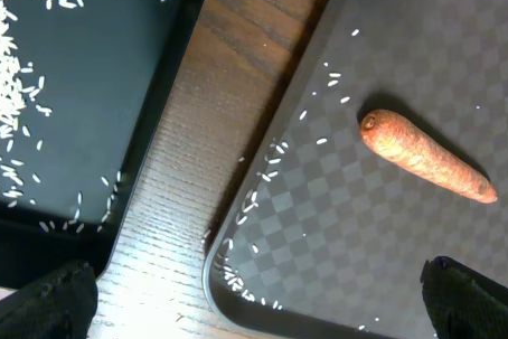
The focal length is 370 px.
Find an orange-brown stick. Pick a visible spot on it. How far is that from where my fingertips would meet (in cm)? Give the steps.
Where the fingertips would meet: pixel (252, 278), depth: about 9.5 cm
Orange-brown stick: pixel (396, 141), depth: about 21.2 cm
Forward = object depth - fingertip depth = 21.2 - 9.5 = 11.7 cm
Right of the fingertips: about 8.3 cm
Down from the fingertips: about -3.8 cm
Distance = sqrt(forward^2 + right^2 + down^2) = sqrt(11.7^2 + 8.3^2 + (-3.8)^2) = 14.8 cm
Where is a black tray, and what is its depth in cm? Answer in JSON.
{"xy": [103, 47], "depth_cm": 18.7}
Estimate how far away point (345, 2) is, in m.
0.207
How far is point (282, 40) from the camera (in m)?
0.208
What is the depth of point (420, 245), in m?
0.268
